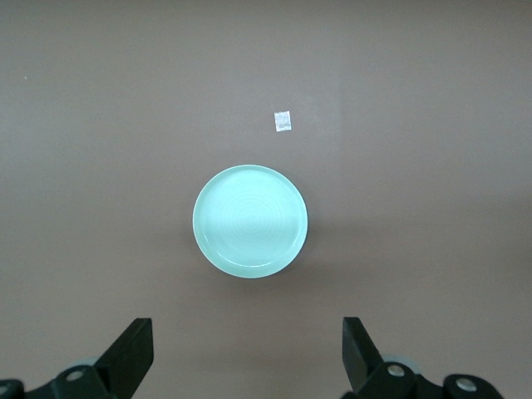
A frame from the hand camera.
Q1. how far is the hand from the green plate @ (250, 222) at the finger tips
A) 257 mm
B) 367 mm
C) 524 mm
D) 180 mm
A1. B

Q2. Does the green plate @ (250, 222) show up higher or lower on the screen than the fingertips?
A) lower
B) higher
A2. B

